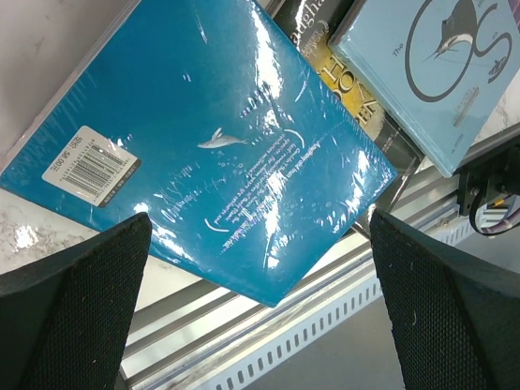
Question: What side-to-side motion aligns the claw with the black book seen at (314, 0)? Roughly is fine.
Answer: right: 4 cm

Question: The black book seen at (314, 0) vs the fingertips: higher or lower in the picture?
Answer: higher

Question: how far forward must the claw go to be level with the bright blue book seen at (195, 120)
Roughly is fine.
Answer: 7 cm

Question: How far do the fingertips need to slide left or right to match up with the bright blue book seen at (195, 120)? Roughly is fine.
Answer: left: 3 cm

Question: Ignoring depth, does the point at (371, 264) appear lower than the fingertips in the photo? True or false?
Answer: true

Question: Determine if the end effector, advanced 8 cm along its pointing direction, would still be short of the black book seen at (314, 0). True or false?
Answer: true

